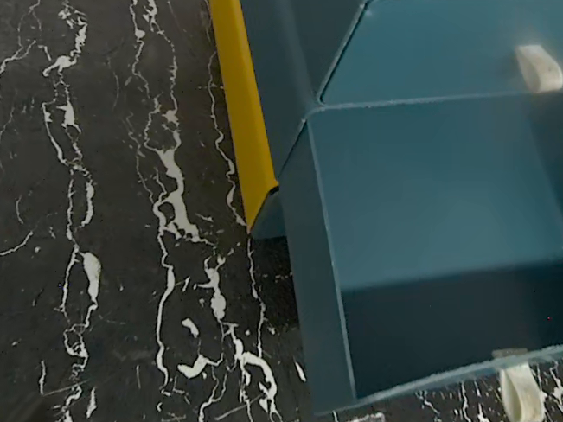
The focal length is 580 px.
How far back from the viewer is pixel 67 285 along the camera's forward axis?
35.3cm

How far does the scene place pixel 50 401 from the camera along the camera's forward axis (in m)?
0.33

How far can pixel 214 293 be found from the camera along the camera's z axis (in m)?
0.37

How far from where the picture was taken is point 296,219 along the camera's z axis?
291mm

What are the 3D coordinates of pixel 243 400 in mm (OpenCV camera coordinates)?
(-19, 95, 353)

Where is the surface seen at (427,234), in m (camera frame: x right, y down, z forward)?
(0.083, 0.010, 0.327)

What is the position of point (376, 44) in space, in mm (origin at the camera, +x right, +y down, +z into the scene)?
(38, -63, 221)

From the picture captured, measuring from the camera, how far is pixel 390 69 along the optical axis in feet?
0.78

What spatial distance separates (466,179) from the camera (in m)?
0.34

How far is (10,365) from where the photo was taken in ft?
1.10

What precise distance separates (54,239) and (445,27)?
0.835ft

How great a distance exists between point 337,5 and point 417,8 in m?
0.03

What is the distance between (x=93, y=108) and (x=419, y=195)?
0.22 meters

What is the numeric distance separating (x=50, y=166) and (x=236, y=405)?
0.17 meters

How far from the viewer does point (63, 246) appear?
14.15 inches

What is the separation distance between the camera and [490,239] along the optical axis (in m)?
0.34

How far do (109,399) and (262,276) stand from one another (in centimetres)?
10.3
